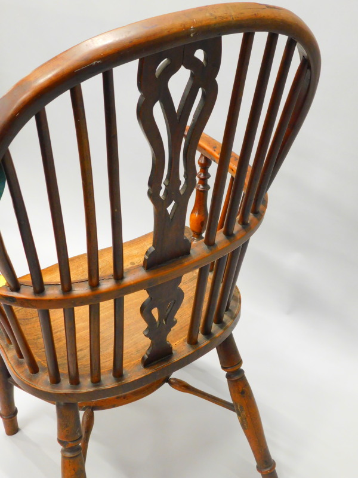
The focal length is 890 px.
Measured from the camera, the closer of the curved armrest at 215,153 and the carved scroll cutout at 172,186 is the carved scroll cutout.
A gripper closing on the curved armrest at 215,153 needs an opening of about 0.04 m.
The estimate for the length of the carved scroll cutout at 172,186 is 0.57 m.
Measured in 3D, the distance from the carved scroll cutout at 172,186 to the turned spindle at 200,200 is 0.57 m.
